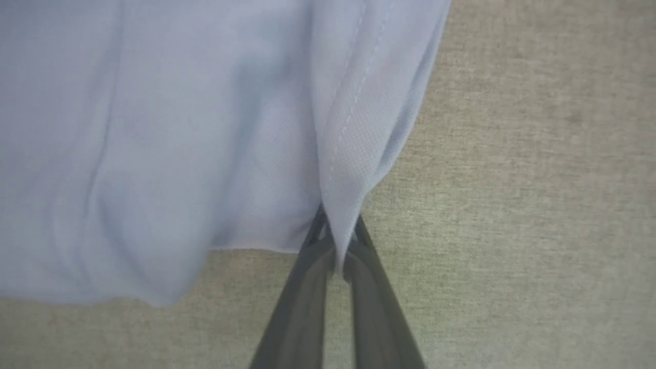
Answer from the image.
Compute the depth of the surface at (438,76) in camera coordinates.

I'd say 8.6 centimeters.

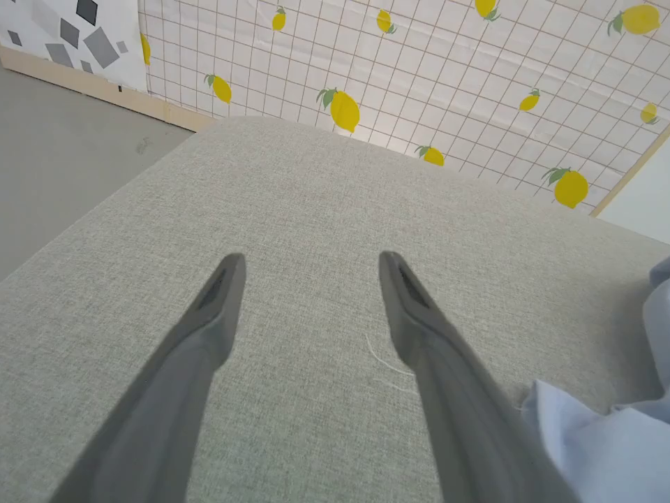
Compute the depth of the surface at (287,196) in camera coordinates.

I'd say 26.6 centimeters.

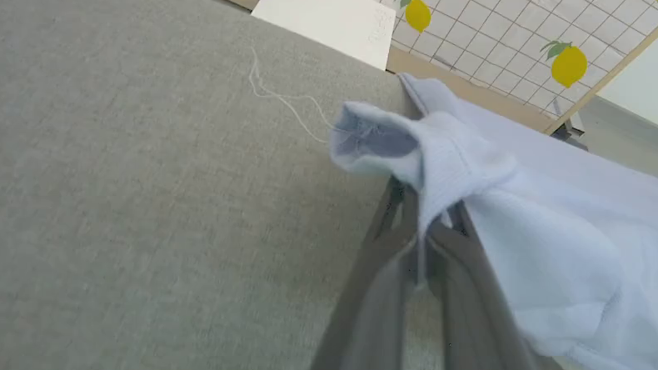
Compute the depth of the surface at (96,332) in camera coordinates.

I'd say 16.1 centimeters.

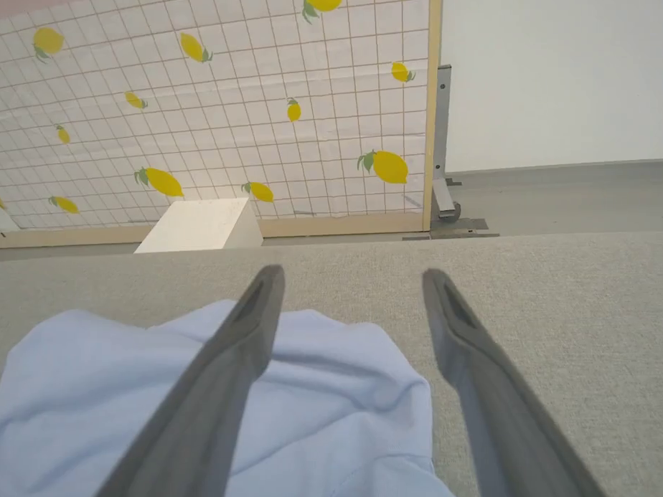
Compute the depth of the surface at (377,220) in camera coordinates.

I'd say 86.8 centimeters.

